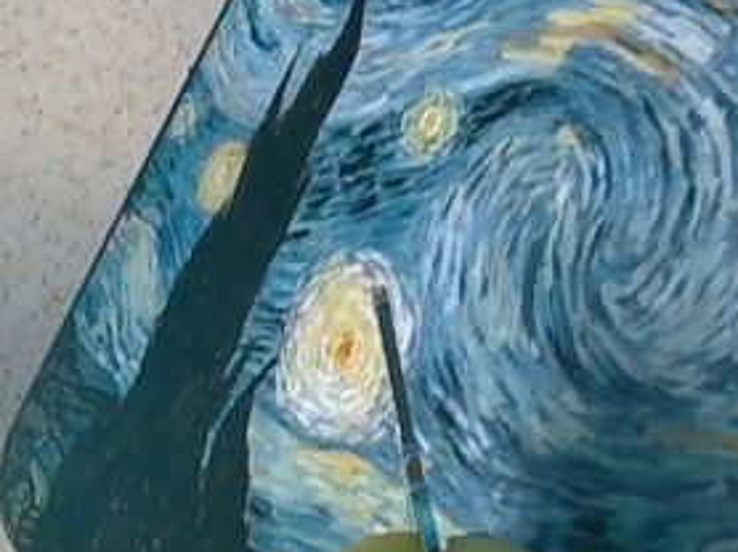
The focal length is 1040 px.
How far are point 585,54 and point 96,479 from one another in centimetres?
9.5

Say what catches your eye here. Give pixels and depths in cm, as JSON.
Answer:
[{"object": "key", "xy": [407, 439], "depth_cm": 11.7}, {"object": "painted tin", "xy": [694, 176], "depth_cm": 10.0}]

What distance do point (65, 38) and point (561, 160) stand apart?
0.306 m

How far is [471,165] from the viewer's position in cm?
12.1

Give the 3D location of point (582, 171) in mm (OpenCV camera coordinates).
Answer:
(23, -11, 109)

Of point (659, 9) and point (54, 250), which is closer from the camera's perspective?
point (659, 9)

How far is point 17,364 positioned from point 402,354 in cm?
24.7

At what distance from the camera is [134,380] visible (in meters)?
0.158

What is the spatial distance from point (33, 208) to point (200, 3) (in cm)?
9.5

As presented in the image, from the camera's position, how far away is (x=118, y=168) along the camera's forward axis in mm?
327

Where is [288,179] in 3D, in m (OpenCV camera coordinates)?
(-0.011, -0.013, 0.144)

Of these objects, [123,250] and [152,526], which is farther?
[123,250]

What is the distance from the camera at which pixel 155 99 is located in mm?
322

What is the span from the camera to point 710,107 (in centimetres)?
10.0

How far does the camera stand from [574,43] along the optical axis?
0.114 m

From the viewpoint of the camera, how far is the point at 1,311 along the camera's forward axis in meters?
0.356

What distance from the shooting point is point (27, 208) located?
36.2cm

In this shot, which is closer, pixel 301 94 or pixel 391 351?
pixel 391 351
